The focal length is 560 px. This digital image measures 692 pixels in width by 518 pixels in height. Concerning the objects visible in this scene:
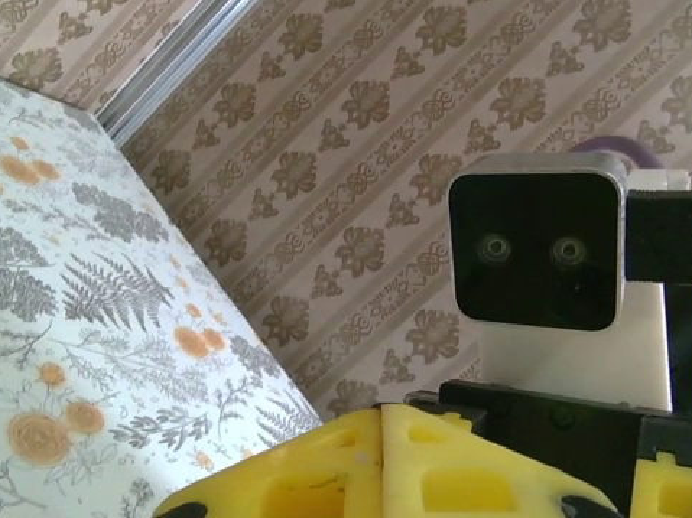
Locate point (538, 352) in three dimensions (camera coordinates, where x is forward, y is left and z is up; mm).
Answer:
(151, -52, -25)

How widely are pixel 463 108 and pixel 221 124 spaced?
1.123 feet

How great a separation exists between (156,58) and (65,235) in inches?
14.84

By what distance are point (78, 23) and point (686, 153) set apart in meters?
0.742

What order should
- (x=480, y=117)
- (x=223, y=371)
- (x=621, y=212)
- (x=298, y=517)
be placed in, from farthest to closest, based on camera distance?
(x=480, y=117) → (x=223, y=371) → (x=621, y=212) → (x=298, y=517)

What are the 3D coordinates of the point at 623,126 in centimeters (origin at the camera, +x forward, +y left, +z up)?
(63.3, -32.4, 15.5)

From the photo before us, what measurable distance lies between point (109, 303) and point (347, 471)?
49.6 centimetres

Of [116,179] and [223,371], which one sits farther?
[116,179]

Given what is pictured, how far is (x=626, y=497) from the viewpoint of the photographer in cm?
12.9

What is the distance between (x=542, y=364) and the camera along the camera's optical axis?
151 millimetres

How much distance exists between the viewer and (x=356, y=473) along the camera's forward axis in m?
0.071

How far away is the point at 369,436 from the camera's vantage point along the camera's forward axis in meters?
0.081

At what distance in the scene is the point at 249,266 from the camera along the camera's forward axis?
777mm

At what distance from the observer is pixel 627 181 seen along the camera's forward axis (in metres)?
0.133

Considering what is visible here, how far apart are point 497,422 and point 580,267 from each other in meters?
0.045

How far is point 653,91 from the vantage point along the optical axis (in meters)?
0.623

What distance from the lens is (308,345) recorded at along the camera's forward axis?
74.3 centimetres

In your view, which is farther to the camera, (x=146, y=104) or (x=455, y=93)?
(x=146, y=104)

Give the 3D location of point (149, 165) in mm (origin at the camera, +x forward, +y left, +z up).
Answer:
(841, 291, 140)

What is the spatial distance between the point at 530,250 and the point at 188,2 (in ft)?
2.546

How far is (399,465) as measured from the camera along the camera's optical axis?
7.2 centimetres

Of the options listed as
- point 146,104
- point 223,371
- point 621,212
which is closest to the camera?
point 621,212

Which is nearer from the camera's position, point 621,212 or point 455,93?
point 621,212
